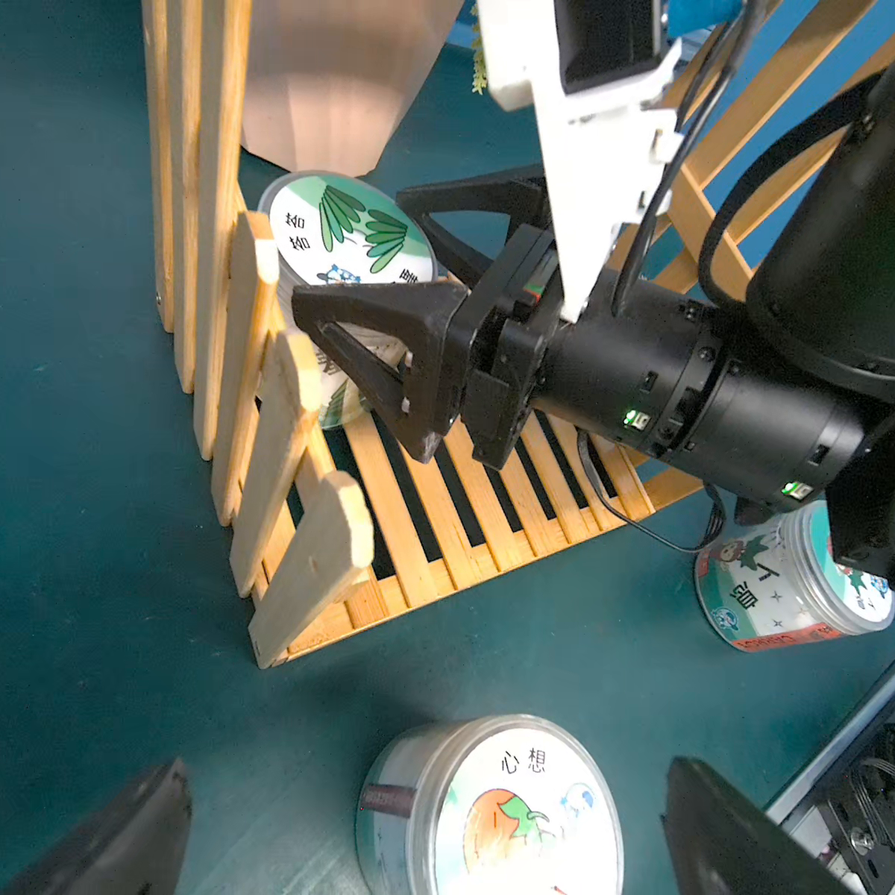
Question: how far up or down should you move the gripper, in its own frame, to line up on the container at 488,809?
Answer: 0.087m down.

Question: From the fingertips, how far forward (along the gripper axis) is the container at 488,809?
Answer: 0.048m forward.

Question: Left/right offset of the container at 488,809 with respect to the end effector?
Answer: About 0.022m right.

